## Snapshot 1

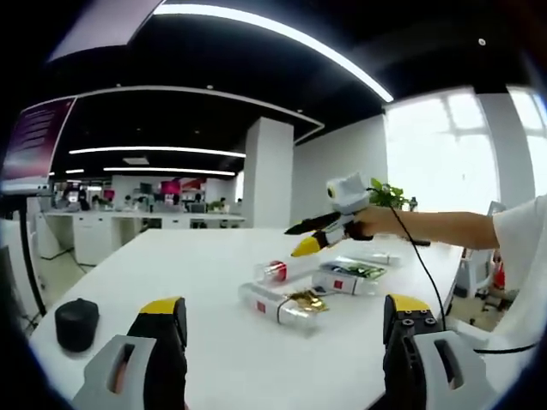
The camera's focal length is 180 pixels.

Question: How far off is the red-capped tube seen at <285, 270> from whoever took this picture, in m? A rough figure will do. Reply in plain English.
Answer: Roughly 0.3 metres from the viewpoint.

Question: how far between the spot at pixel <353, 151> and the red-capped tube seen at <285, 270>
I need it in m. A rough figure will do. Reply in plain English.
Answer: Roughly 3.0 metres in a straight line.

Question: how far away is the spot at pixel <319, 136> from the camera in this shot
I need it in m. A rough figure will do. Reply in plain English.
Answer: That's 3.6 metres.

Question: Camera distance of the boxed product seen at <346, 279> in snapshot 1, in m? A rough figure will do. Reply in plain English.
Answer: Maybe 0.3 metres.

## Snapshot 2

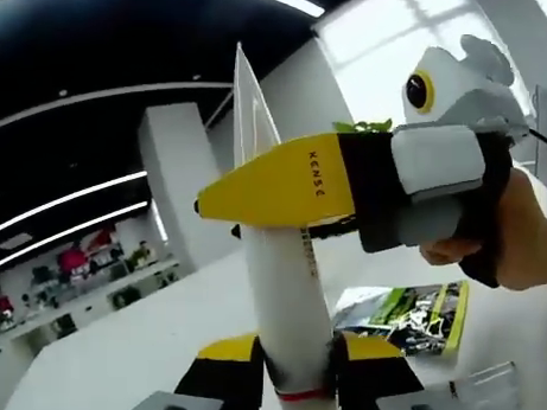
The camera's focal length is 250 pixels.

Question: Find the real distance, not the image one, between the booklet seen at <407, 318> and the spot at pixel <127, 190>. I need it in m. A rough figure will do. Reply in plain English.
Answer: Roughly 5.4 metres.

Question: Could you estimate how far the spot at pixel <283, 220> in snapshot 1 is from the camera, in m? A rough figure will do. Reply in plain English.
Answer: 3.1 metres from the camera.

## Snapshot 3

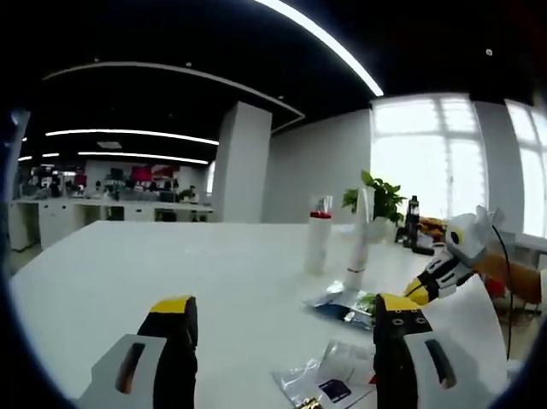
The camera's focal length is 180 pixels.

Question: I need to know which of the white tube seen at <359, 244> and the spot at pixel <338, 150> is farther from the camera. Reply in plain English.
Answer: That's the spot at pixel <338, 150>.

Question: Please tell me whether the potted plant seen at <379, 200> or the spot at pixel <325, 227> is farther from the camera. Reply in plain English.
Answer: I think the potted plant seen at <379, 200>.

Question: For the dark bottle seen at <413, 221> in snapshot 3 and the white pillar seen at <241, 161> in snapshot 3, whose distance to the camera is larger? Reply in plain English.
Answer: The white pillar, by depth.

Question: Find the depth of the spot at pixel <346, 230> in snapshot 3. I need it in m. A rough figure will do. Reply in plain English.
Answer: Estimated at 1.2 metres.

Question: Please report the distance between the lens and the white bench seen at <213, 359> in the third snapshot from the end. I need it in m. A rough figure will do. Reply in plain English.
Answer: It's roughly 0.1 metres from the lens.

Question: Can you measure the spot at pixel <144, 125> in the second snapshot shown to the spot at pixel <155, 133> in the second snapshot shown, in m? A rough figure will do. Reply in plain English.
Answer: That's roughly 0.4 metres.

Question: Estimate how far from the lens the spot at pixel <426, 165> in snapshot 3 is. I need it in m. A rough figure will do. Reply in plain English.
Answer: Estimated at 1.6 metres.

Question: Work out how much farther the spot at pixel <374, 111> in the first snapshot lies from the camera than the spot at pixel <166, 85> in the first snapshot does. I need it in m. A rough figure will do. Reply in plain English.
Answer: That's about 0.5 metres.

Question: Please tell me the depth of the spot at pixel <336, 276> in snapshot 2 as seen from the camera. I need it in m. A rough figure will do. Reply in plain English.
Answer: 0.4 metres, roughly.

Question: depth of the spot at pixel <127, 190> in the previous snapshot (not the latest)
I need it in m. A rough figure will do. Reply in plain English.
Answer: Estimated at 4.5 metres.

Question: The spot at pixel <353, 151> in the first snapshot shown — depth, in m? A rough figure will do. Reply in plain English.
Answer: Roughly 2.8 metres.

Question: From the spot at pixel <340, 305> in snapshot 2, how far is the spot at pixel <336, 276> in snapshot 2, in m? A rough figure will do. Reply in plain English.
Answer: Just about 0.1 metres.

